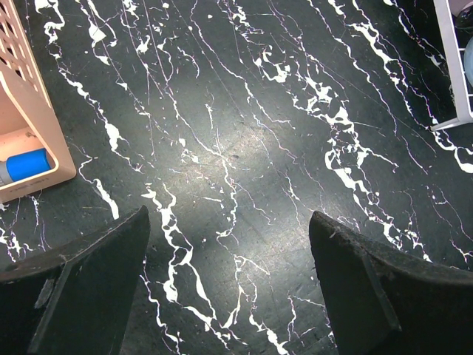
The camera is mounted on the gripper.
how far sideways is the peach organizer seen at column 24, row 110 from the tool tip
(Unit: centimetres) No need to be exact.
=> Left by 15 cm
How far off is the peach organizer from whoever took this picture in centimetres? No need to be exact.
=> 21 cm
